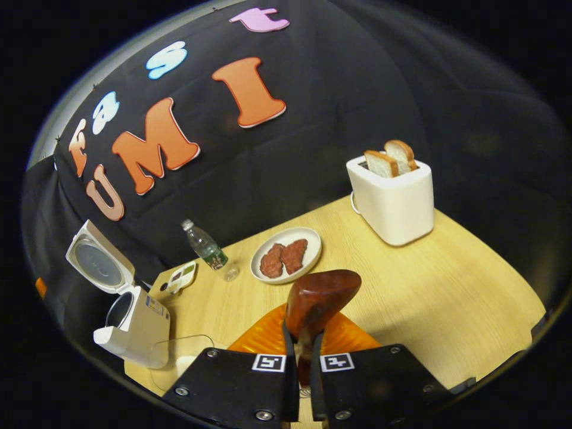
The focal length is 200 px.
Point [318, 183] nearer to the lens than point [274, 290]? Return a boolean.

false

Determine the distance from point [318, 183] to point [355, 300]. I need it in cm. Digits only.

49

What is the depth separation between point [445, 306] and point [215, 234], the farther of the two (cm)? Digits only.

60

